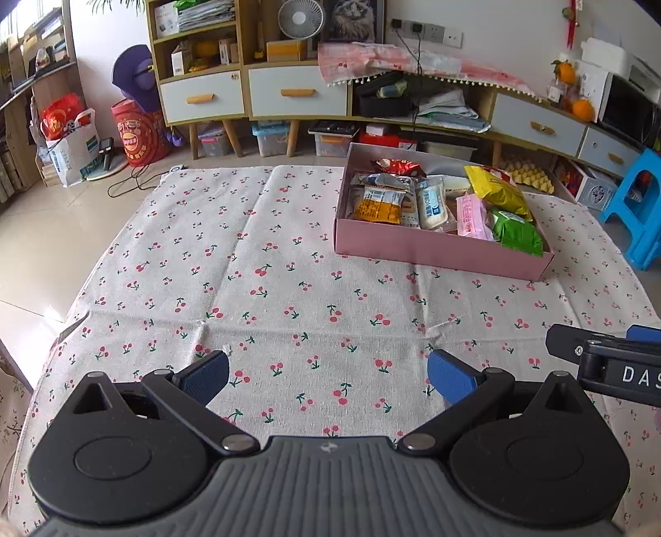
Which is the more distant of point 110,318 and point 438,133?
point 438,133

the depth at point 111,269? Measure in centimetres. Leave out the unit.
31.3

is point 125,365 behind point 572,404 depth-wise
Yes.

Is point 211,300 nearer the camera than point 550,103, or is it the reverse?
point 211,300

